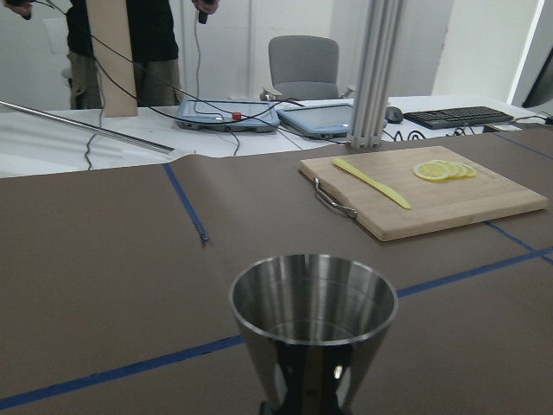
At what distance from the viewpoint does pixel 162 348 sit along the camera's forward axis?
0.339 meters

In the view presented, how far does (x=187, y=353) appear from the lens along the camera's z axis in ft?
1.106

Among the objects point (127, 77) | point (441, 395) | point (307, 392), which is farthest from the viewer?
point (127, 77)

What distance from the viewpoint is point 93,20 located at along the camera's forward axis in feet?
3.364

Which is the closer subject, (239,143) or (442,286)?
(442,286)

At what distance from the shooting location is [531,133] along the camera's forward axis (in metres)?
1.080

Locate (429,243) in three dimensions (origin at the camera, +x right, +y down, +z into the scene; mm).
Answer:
(199, 44, 523)

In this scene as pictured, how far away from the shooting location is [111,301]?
0.382m

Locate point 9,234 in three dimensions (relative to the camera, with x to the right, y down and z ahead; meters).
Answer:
(-0.307, 0.029, 0.461)

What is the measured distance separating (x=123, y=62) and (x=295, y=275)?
3.474ft

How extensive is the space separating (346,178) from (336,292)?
44.6 cm

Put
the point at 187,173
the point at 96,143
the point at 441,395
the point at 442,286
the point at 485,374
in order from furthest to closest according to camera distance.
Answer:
1. the point at 96,143
2. the point at 187,173
3. the point at 442,286
4. the point at 485,374
5. the point at 441,395

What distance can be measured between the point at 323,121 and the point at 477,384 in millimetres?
903

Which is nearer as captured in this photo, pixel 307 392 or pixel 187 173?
pixel 307 392

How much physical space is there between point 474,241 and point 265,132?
2.361ft

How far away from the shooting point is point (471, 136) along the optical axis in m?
1.005

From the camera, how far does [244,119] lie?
1150 millimetres

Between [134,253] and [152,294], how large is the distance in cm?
7.5

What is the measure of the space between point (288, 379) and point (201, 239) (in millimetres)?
320

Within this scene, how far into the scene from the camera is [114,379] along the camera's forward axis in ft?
1.013

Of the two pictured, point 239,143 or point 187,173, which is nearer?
point 187,173

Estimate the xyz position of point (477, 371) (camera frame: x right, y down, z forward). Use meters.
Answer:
(0.173, 0.139, 0.346)

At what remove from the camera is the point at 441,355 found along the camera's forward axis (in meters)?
0.358
